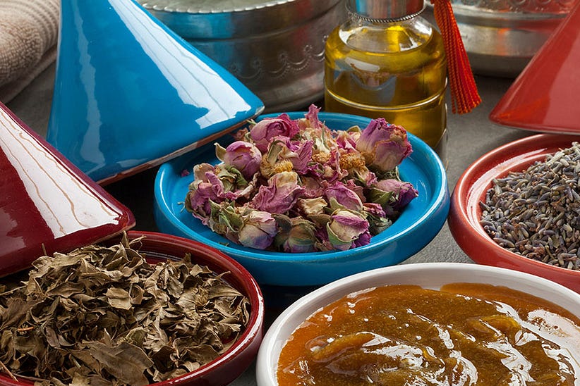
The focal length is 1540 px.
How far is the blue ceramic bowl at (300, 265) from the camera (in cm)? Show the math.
Opposite edges: (157, 228), (434, 150)
True size ≈ 12.1 cm
Apparent size = √((434 - 157)² + (228 - 150)²) = 288 px
Distance = focal length · true size / apparent size = 1540 · 12.1 / 288 = 64.7 cm
